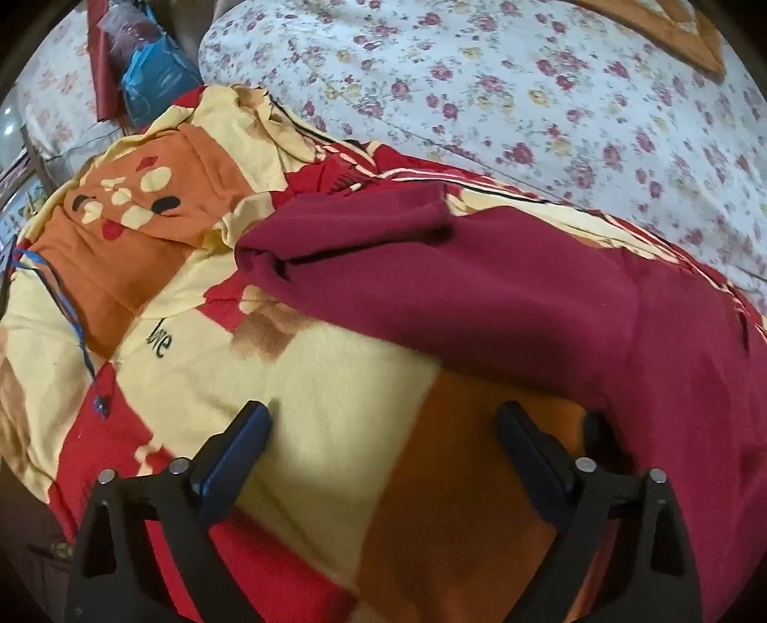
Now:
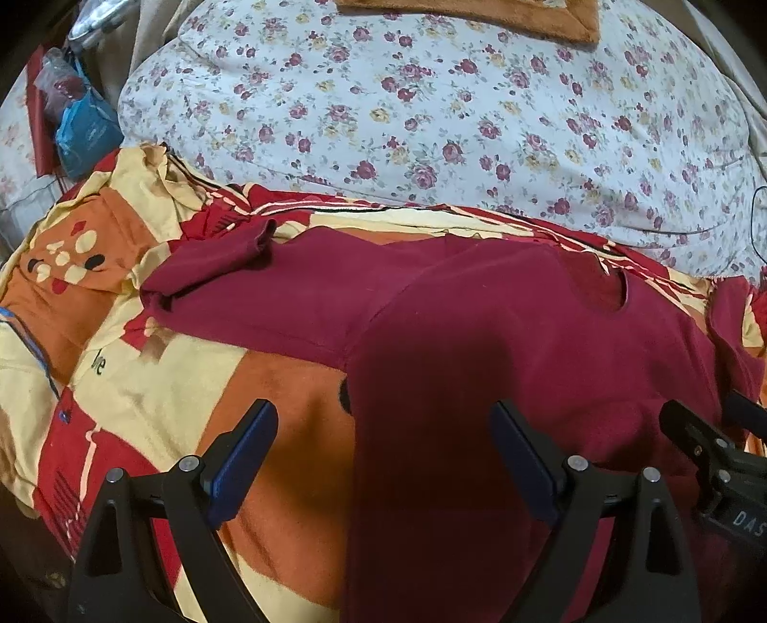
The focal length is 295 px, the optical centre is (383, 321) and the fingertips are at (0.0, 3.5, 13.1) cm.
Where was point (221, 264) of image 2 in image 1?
[389, 228]
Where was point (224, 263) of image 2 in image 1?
[394, 227]
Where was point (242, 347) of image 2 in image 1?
[431, 357]
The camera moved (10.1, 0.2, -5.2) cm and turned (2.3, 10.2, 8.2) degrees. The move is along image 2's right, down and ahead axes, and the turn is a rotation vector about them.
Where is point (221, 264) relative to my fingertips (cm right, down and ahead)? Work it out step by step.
In image 1: (389, 228)
Lens distortion: too large to triangulate
Depth by eye ~ 21.5 cm
Right of the camera ~ -13.5 cm
Down from the camera ~ -4.7 cm
Offset = (right, down, depth) - fingertips = (-13.5, -4.7, 21.5) - (0.0, 3.5, 13.1) = (-13.5, -8.2, 8.4) cm
Between the fingers? no
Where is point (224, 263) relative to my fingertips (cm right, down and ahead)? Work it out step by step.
In image 1: (394, 227)
Lens distortion: too large to triangulate
Depth by eye ~ 21.5 cm
Right of the camera ~ -13.2 cm
Down from the camera ~ -4.8 cm
Offset = (right, down, depth) - fingertips = (-13.2, -4.8, 21.5) - (0.0, 3.5, 13.1) = (-13.2, -8.3, 8.4) cm
Between the fingers? no
